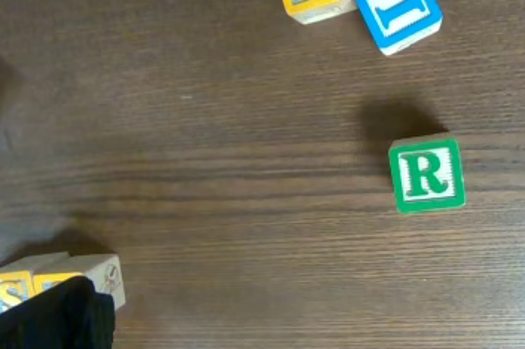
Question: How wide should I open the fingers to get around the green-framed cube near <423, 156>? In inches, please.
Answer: 1.2

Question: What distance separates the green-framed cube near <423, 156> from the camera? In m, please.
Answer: 0.212

